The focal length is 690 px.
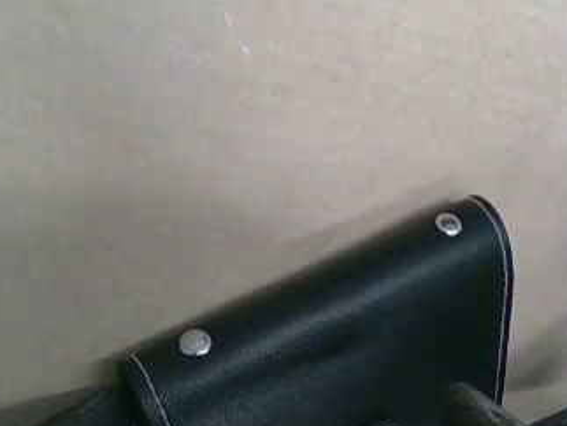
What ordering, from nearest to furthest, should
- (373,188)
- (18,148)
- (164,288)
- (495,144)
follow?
(18,148) → (164,288) → (373,188) → (495,144)

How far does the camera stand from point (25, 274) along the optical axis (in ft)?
0.430

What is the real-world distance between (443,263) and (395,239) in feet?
0.045

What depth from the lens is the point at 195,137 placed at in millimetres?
142

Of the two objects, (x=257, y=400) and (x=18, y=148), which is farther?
(x=257, y=400)

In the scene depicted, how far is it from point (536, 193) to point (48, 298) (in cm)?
15.0

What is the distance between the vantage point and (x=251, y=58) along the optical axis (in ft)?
0.474

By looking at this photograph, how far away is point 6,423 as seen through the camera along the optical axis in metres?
0.137

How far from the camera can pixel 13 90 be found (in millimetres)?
121

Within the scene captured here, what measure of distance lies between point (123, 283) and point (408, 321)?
7.1 centimetres

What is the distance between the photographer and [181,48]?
0.444ft

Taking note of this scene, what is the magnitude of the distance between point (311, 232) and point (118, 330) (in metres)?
0.051

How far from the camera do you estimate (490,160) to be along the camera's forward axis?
0.196m

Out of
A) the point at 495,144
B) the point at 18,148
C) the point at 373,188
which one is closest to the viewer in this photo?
the point at 18,148

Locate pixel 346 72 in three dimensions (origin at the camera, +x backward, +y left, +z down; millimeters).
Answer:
(-159, -15, -32)

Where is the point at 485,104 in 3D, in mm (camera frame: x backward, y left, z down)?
(-188, -55, -29)

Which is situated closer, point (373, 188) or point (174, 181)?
point (174, 181)

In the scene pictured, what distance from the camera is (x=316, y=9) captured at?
14.9 cm

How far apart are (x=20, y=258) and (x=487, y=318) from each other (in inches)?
4.84

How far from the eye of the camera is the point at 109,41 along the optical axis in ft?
0.419

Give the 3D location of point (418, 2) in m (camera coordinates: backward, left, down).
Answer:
(-0.164, -0.032, -0.049)

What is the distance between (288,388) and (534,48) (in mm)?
116
